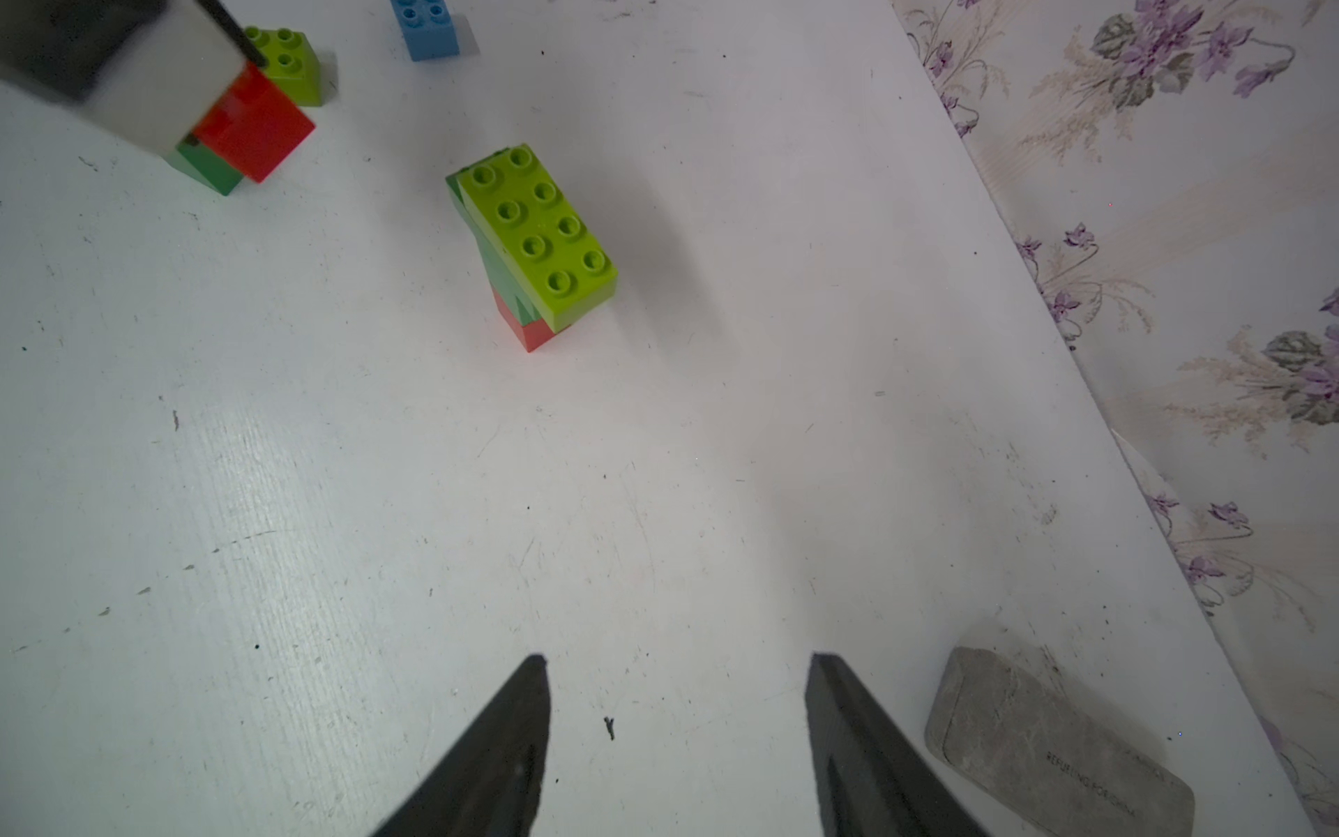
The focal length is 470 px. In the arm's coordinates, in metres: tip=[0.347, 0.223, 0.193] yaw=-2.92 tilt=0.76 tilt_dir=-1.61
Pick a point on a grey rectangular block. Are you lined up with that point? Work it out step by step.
Grey rectangular block: pixel (1057, 746)
Spot straight below the gripper: (599, 599)
Error right in the image ≈ 0.272 m
Error up in the image ≈ -0.079 m
Image right, in the arm's axes = (cos(yaw), sin(yaw)) = (cos(-2.92), sin(-2.92)) = (-0.976, -0.220)
Image up, in the arm's axes = (-sin(yaw), cos(yaw)) = (0.220, -0.976)
Move = error right · image right + error up · image up = 0.272 · (-0.976, -0.220) + (-0.079) · (0.220, -0.976) = (-0.283, 0.017) m
Goal = tip + move = (0.347, 0.223) + (-0.283, 0.017) = (0.064, 0.240) m
Length of the move = √((-0.283)² + 0.017²) = 0.284 m
Lined up (within 0.02 m)? 0.284 ≥ 0.02, so no
